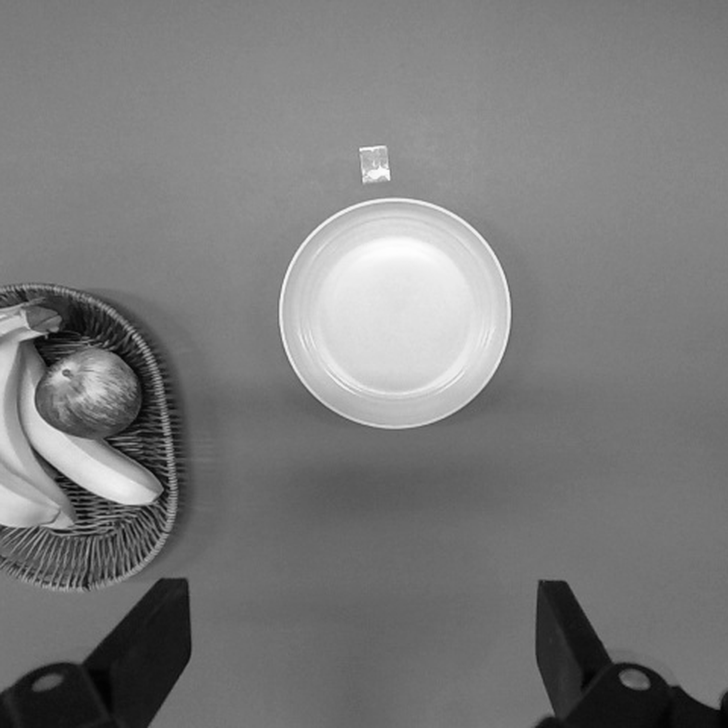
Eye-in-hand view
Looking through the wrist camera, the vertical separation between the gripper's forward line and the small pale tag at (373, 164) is 209 millimeters up.
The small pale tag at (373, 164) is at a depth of 505 millimeters.
